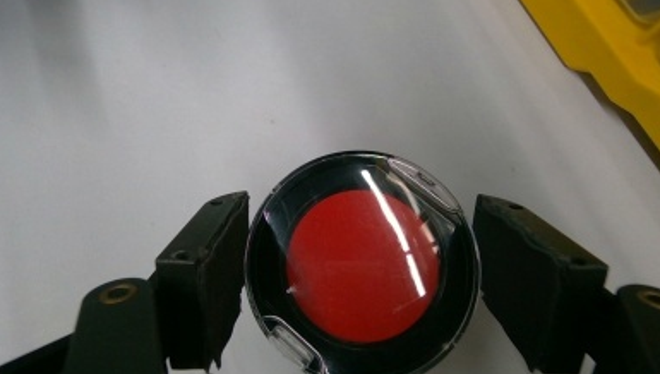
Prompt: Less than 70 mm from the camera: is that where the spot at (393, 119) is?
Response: No.

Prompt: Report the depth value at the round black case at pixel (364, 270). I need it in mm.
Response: 80 mm.

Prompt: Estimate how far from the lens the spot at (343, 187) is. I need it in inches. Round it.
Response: 3 in.

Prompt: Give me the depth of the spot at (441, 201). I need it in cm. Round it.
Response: 8 cm.

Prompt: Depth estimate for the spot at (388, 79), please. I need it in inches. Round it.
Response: 7 in.

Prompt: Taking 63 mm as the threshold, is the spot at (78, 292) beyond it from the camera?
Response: Yes.

